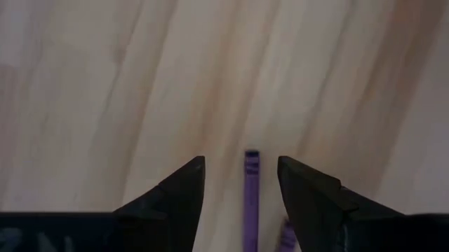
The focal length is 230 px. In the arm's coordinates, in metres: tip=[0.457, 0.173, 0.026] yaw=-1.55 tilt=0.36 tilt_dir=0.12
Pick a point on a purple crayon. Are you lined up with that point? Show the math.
Purple crayon: at (250, 192)
Where the gripper would land: (245, 162)
Offset right in the image ≈ 0.003 m
Offset up in the image ≈ -0.017 m
Image right, in the arm's axes = (cos(yaw), sin(yaw)) = (cos(-1.55), sin(-1.55)) = (0.021, -1.000)
Image up, in the arm's axes = (-sin(yaw), cos(yaw)) = (1.000, 0.021)
Move = offset right × image right + offset up × image up = 0.003 × (0.021, -1.000) + (-0.017) × (1.000, 0.021) = (-0.017, -0.003) m
New position = tip + move = (0.457, 0.173) + (-0.017, -0.003) = (0.440, 0.170) m
Distance to move = √((-0.017)² + (-0.003)²) = 0.017 m
Lined up (within 0.02 m)? 0.017 < 0.02, so yes
